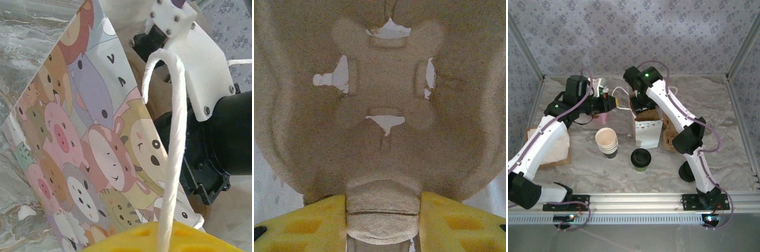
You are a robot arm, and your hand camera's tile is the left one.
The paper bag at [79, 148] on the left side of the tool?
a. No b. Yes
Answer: b
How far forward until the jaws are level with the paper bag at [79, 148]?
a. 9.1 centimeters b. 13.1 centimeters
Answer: a
